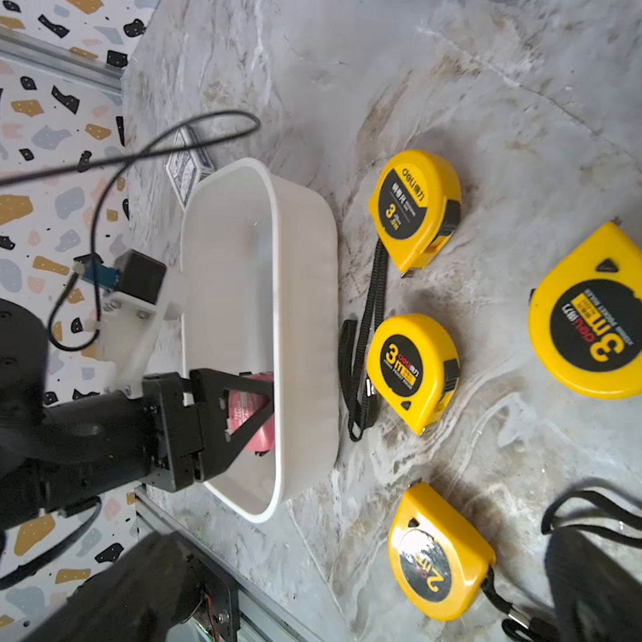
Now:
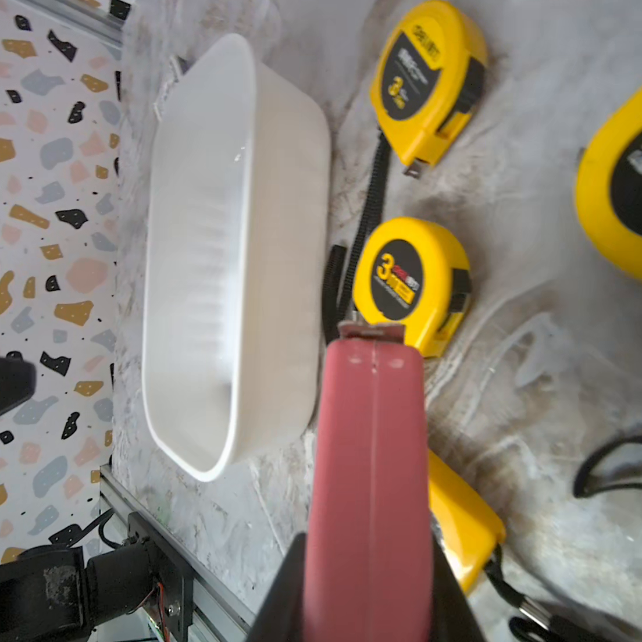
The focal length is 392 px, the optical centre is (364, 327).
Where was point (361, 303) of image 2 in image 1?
[374, 378]
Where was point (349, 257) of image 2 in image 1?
[359, 330]
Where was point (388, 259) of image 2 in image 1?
[393, 348]
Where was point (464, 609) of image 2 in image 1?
on the gripper
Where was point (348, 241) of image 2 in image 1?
[357, 315]
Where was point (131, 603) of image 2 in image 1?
[184, 615]
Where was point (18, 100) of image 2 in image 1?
[30, 158]
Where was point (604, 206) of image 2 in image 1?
[547, 339]
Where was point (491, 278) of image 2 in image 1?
[475, 361]
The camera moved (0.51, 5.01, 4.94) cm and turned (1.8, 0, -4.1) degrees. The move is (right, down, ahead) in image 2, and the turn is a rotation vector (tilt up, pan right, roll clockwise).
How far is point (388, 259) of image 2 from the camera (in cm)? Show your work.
Match in image 1: (393, 348)
Lens distortion: small
Corrected for the turn = (393, 348) rotated by (-1.8, 0, 4.1) degrees = (391, 362)
Disparity in y = 362 - 259 = 103 px
Pixels from centre = 362 - 327 = 35 px
Depth = (focal length * move down - pixels from centre * move ahead) / disparity = (392 * 5.01 - 35 * 4.94) / 103 = (1963.92 - 172.9) / 103 = 1791.02 / 103 = 17.4 cm
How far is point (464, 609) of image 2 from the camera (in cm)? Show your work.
Match in image 1: it moves with the camera, so can't triangulate
Estimated depth: about 6.8 cm
